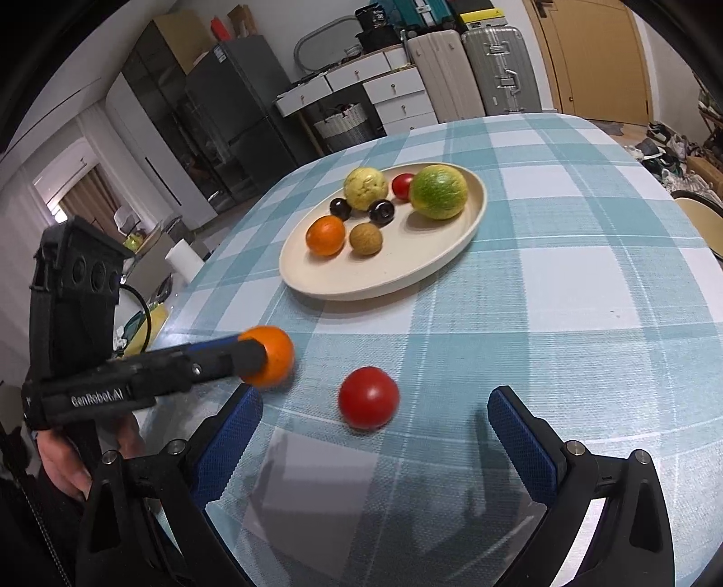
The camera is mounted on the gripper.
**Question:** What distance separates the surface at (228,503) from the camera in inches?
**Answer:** About 5.4 in.

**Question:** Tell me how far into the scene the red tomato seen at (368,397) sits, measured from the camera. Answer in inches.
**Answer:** About 5.0 in.

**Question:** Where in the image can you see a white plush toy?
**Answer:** This image doesn't seem to have a white plush toy in it.

